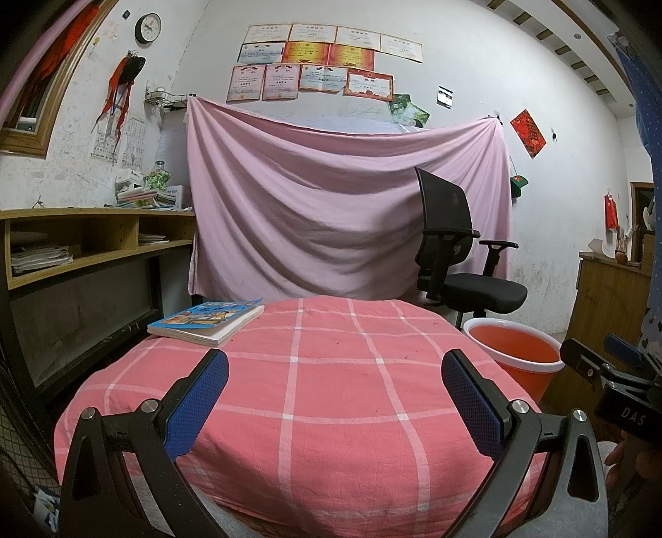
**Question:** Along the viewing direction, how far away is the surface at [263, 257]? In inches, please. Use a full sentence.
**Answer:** The distance from the camera to the surface at [263, 257] is 46.9 inches.

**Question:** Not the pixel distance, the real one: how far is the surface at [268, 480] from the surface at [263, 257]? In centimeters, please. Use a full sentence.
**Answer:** A string stretched from the surface at [268, 480] to the surface at [263, 257] would measure 111.7 centimeters.

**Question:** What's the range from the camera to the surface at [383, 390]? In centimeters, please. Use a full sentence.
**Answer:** The surface at [383, 390] sits 24.9 centimeters from the camera.

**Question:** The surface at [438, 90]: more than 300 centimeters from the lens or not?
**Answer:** no

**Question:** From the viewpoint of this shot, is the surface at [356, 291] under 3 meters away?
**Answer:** yes

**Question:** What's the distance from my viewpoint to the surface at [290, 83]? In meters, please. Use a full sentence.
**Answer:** The surface at [290, 83] sits 1.092 meters from the camera.

